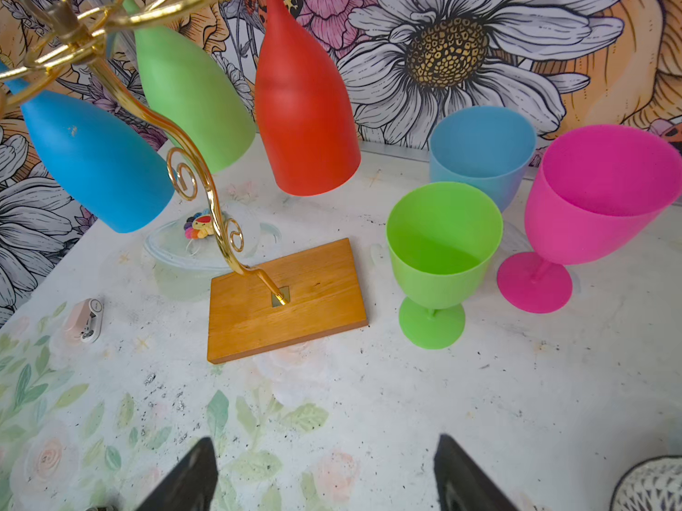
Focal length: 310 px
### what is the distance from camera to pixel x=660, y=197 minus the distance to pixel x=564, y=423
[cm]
-6.5

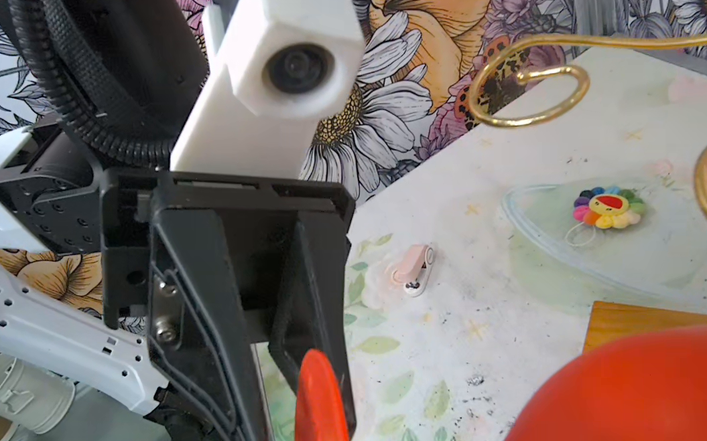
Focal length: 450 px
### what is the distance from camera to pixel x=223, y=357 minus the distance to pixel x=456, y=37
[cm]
-60.7

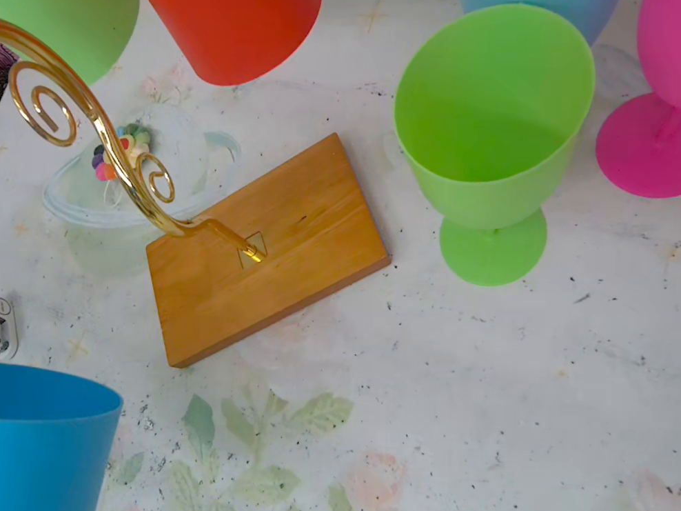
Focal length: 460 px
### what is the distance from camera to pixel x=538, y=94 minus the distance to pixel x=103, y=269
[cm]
-23.5

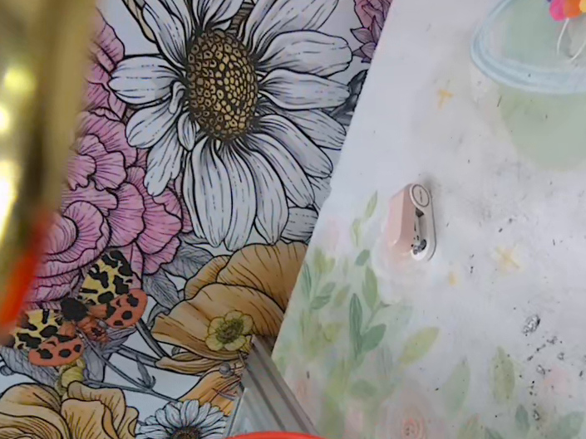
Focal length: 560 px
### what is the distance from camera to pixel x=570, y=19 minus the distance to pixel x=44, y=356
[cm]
-30.2

